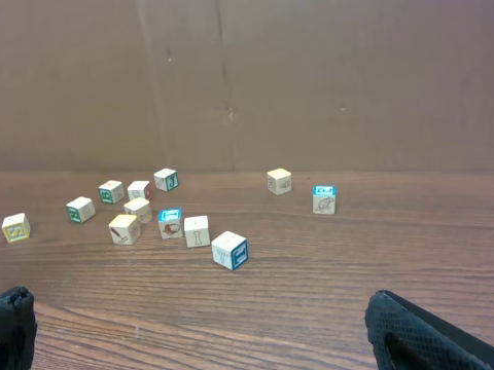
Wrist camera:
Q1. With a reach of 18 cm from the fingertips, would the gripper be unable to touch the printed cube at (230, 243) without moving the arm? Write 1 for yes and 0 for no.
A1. 1

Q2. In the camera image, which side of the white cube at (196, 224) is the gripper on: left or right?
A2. right

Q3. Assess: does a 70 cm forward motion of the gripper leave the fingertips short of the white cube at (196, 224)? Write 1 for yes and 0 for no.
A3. 0

